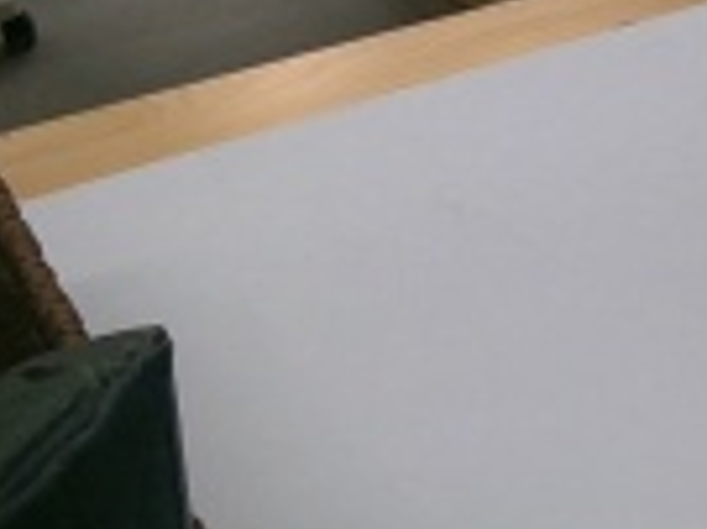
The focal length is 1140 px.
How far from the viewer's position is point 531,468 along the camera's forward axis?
1.098ft

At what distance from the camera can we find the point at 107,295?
0.422 metres

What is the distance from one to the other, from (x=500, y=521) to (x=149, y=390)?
0.244 meters

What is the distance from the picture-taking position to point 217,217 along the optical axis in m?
0.459

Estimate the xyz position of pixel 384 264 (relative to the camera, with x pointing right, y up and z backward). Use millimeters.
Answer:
(13, 0, -426)

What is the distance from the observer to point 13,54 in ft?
6.530

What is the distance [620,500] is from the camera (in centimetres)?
32.2

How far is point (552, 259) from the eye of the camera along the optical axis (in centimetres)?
42.0

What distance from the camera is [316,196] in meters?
0.466

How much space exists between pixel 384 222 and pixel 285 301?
0.192ft

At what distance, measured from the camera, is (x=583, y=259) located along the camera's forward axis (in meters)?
0.419

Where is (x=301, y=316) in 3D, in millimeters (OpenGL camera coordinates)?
(-16, -18, -404)

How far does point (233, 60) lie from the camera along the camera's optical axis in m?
1.932

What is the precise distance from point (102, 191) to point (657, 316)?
22.7 centimetres

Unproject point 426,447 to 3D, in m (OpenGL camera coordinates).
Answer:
(0.023, -0.056, -0.347)
